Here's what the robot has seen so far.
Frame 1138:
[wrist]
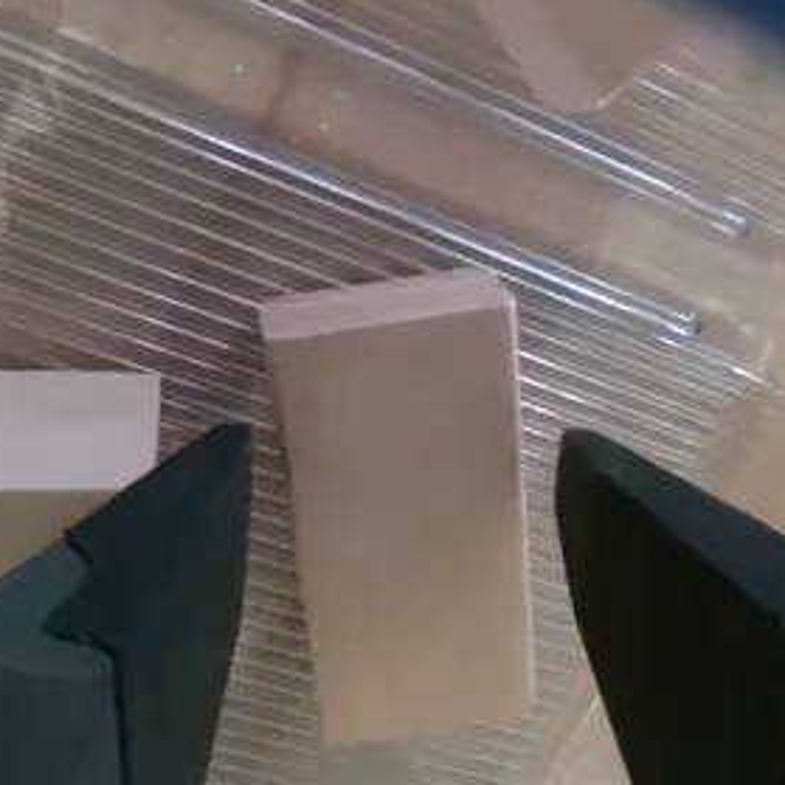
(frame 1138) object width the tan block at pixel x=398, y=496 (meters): 0.028
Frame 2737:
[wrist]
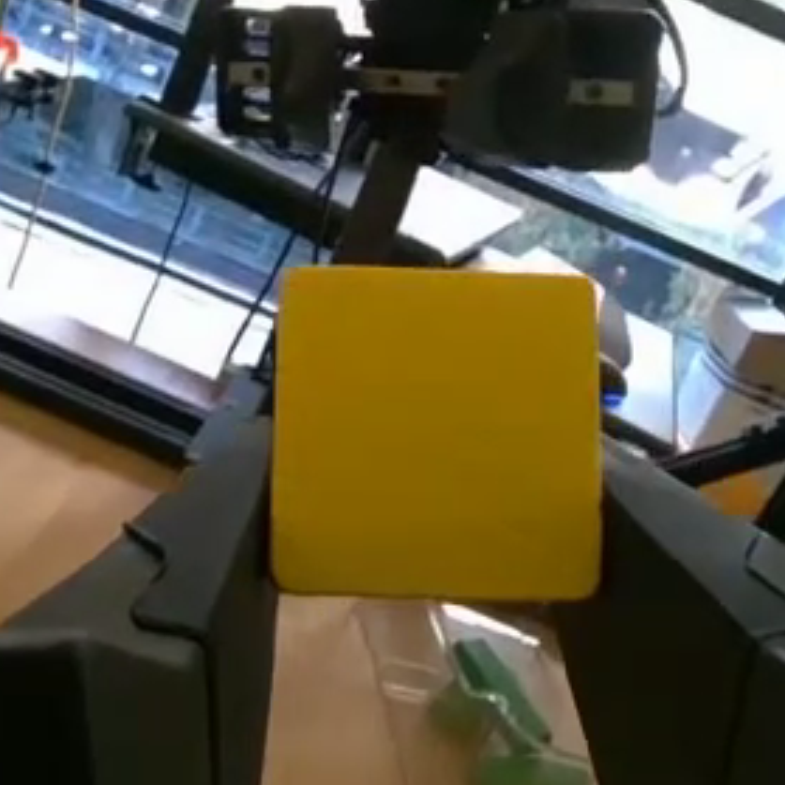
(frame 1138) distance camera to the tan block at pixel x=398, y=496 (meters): 0.107
